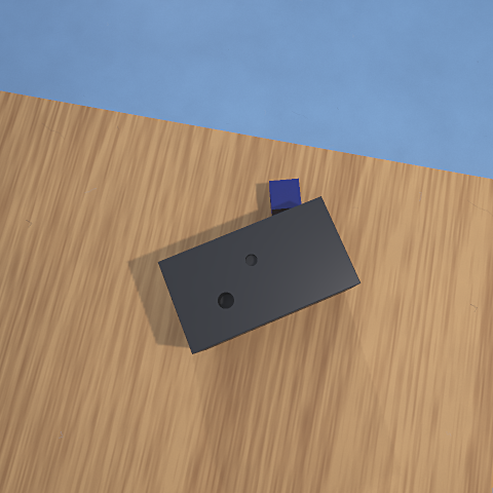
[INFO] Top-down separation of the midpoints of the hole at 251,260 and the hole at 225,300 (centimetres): 3
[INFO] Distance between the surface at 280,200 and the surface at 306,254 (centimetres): 6
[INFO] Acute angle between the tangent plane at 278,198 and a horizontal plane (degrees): 0
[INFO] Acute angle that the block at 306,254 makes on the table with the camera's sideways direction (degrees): 22
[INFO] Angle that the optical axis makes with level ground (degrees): 79
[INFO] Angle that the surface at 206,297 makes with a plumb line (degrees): 90
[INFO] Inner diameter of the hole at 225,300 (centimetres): 1
